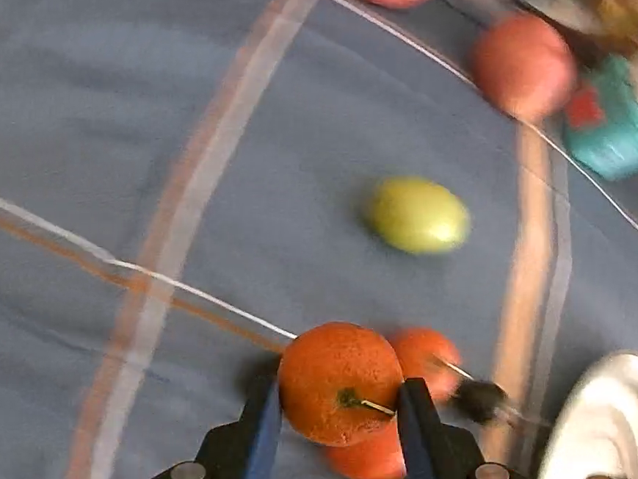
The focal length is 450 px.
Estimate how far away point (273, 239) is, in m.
0.21
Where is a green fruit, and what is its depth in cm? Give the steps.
Pixel: (418, 214)
Edges: (372, 198), (467, 236)
Span in pixels = √((467 - 372)² + (236 - 198)²) = 102 px
Physical span ≈ 5.4 cm
Depth = focal length · physical span / span in pixels = 450 · 5.4 / 102 = 23.8 cm
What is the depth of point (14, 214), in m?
0.16
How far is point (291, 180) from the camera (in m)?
0.22
